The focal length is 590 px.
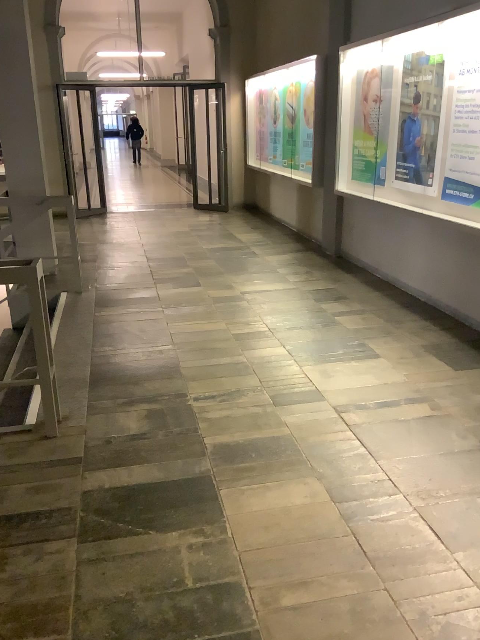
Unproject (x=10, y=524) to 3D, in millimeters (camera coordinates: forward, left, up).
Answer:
(2327, 912, -813)

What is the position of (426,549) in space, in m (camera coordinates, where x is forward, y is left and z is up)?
(2.16, -0.68, -0.84)

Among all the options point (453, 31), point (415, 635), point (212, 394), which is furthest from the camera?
point (453, 31)

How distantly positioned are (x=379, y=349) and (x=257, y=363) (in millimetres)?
868

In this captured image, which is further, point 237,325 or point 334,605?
point 237,325

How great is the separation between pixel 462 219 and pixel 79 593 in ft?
11.6

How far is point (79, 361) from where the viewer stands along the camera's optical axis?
3.97 m

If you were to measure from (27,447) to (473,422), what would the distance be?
229cm

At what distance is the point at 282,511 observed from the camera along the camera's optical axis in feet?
7.88

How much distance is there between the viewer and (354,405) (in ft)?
10.8

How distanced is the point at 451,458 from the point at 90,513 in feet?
5.37

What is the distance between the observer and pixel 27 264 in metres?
2.84

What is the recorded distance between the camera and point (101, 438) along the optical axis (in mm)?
2986

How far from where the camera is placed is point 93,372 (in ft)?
12.4

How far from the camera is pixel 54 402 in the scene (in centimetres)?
332

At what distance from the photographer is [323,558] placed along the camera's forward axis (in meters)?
2.14

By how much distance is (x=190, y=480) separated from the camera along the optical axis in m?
2.63

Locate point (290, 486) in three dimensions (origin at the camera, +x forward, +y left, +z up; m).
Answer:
(2.57, -0.22, -0.72)

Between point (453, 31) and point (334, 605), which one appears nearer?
point (334, 605)

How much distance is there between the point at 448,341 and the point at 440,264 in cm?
74

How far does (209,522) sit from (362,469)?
2.51 feet

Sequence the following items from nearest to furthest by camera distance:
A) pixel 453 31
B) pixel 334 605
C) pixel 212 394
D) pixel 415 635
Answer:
pixel 415 635
pixel 334 605
pixel 212 394
pixel 453 31

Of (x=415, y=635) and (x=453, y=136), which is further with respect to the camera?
(x=453, y=136)
